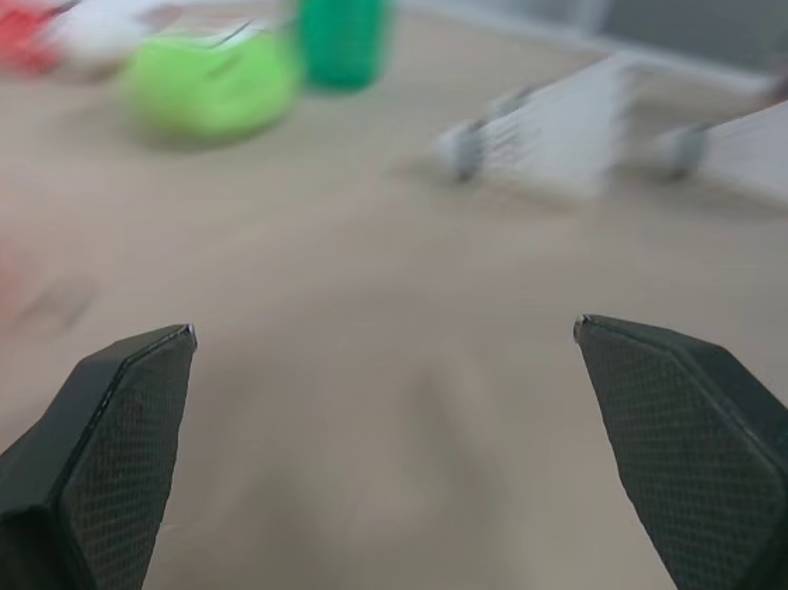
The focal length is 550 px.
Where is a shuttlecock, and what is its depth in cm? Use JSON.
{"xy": [518, 146], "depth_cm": 27.0}
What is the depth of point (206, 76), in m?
0.295
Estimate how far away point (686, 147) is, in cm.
30.2
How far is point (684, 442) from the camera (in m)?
0.071
